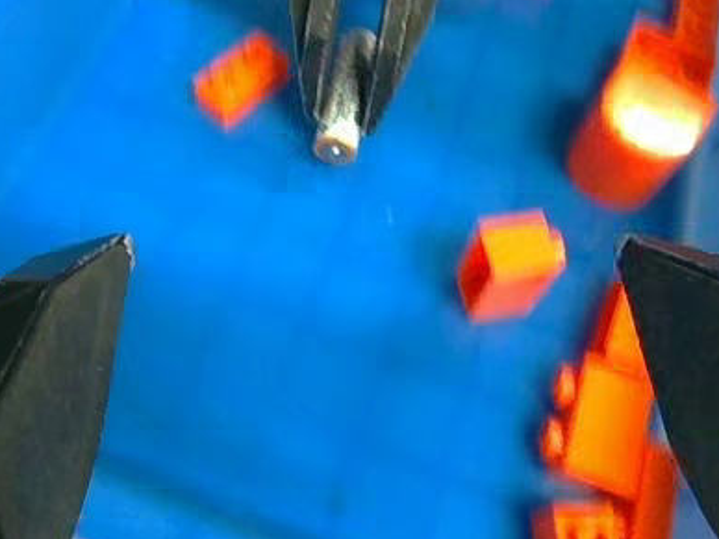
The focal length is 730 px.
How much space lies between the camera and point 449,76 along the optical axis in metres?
0.248

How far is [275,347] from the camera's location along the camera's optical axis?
203 mm

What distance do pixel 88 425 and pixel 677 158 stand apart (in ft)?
0.597

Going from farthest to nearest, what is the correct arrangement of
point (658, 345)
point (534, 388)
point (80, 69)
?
point (80, 69)
point (534, 388)
point (658, 345)

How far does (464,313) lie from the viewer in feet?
0.696

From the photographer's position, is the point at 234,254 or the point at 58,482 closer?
the point at 58,482

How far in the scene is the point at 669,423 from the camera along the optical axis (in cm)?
9.2

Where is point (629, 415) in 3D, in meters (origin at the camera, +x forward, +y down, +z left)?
(0.191, 0.037, -0.068)

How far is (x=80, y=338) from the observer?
82 millimetres

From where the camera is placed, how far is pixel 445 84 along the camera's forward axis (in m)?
0.247

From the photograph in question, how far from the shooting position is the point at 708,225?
0.717 feet

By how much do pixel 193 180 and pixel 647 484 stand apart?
14.9 cm

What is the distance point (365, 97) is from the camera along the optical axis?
22.1 cm

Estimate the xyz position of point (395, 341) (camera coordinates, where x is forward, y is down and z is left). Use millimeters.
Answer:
(207, 20, -10)

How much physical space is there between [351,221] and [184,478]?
0.087m

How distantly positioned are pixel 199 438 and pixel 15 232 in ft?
0.270

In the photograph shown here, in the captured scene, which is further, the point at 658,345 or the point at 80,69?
the point at 80,69

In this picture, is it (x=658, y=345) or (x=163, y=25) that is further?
(x=163, y=25)

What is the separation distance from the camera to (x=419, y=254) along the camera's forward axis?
0.716 feet

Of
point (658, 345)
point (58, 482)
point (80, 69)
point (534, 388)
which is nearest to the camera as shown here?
point (58, 482)

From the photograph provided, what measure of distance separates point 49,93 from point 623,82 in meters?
0.175

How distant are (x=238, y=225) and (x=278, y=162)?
25mm

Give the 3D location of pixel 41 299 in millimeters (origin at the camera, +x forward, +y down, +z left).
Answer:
(73, 3, 33)
